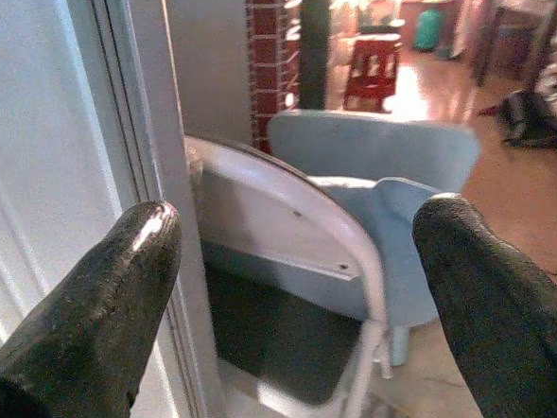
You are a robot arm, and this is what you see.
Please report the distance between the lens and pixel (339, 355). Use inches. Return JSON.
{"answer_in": 21}
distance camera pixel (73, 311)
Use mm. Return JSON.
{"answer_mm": 60}
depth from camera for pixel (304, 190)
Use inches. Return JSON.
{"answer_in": 12}
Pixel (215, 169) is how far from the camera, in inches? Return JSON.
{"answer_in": 13}
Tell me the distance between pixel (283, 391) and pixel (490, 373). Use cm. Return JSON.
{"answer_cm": 47}
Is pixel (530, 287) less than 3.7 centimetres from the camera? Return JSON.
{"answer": false}
